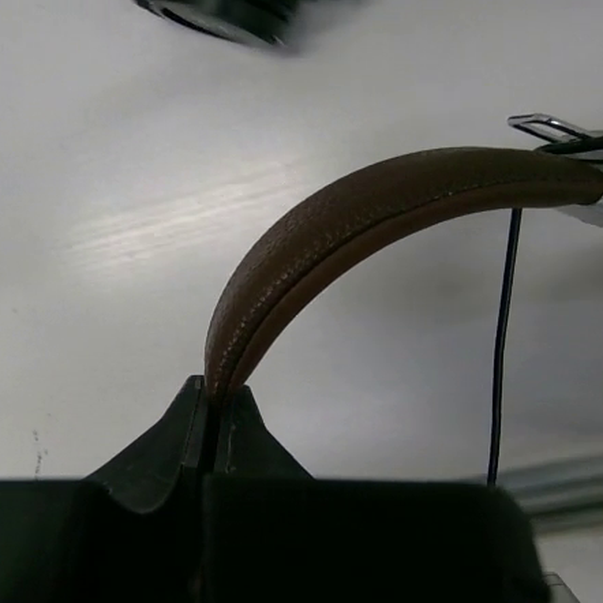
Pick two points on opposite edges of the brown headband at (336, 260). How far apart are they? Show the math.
Actual size ≈ 7.9 cm
Edges: (210, 328), (537, 153)
Size in the image = √((537 − 210)² + (328 − 153)²) = 371 px
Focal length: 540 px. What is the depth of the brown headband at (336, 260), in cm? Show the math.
Depth = focal length × actual size ÷ size in the image = 540 × 7.9 ÷ 371 = 11.5 cm
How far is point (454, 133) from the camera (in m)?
0.281
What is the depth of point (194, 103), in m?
0.300
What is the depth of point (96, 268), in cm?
33.4
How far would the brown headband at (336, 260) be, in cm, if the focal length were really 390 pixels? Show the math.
Depth = focal length × actual size ÷ size in the image = 390 × 7.9 ÷ 371 = 8.3 cm
